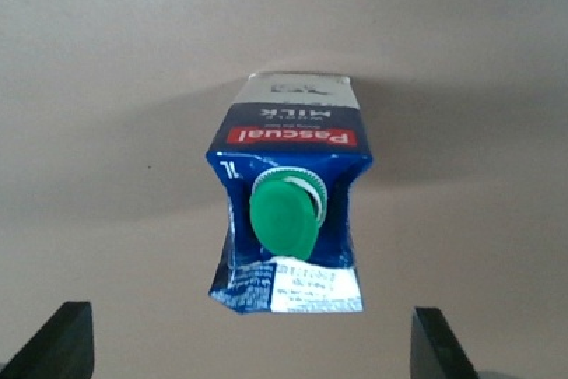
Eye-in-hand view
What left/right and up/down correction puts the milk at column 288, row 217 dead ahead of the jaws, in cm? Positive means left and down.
[-1.1, -2.6]
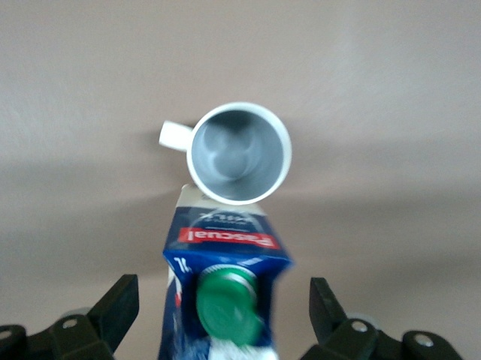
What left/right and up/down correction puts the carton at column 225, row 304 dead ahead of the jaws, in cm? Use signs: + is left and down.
[-0.1, 0.0]
